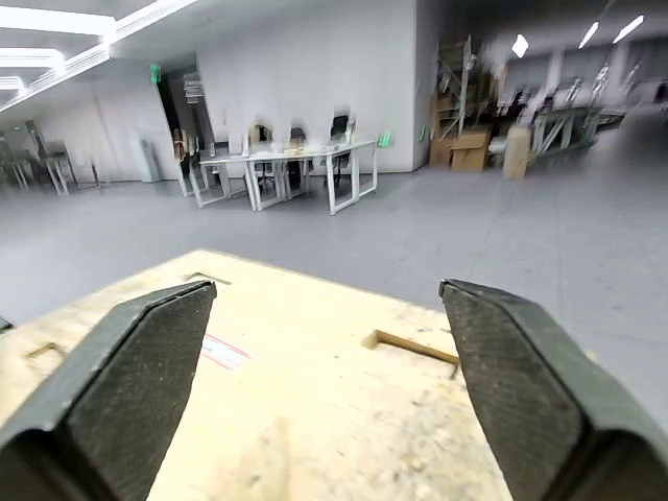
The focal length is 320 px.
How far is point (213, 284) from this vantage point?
0.101 meters

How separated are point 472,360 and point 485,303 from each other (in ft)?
0.055

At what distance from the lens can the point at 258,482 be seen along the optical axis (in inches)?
9.83

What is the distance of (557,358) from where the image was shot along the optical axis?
0.058 metres

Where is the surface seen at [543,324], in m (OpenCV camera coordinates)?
(0.043, 0.011, 0.065)

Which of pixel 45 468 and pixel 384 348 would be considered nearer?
pixel 45 468

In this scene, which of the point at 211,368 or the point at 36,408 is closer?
the point at 36,408

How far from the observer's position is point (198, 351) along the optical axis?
0.090 meters

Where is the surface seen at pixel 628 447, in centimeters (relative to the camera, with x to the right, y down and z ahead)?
(4.3, 2.5, 4.5)

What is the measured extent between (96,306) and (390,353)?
54.7cm

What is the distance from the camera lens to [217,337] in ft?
1.478

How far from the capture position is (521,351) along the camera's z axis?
0.063 m

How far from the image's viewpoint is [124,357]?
62 mm

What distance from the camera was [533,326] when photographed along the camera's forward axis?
0.065m

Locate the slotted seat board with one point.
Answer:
[314, 419]

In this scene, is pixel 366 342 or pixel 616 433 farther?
pixel 366 342
